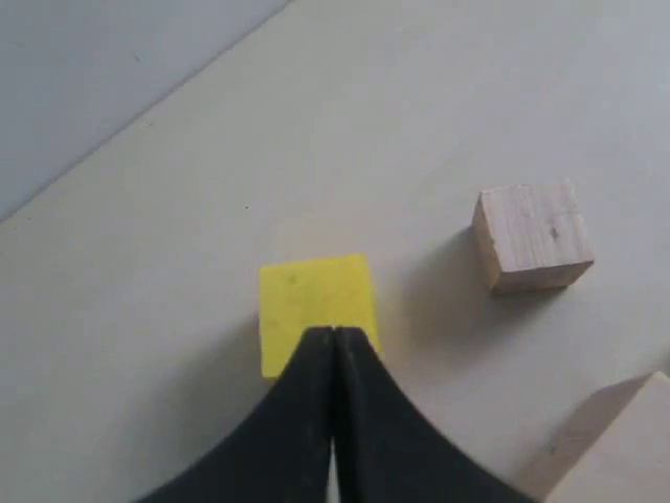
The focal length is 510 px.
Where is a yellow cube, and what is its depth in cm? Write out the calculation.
Position in the image: (313, 307)
Endpoints: (259, 325), (374, 310)
Size in pixels = √((374 - 259)² + (325 - 310)²) = 116 px
Real size ≈ 6.1 cm
Distance = focal length × real size / size in pixels = 510 × 6.1 / 116 = 26.8 cm
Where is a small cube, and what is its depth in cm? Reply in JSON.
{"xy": [532, 238], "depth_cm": 27.7}
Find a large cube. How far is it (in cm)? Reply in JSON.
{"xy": [617, 450], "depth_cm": 20.8}
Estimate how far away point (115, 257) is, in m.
0.365
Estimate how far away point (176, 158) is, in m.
0.390
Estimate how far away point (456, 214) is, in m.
0.341
